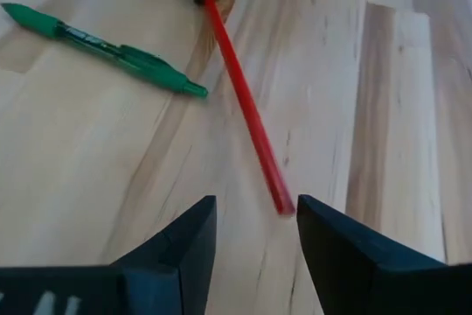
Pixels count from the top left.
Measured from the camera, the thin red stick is 5 inches away.
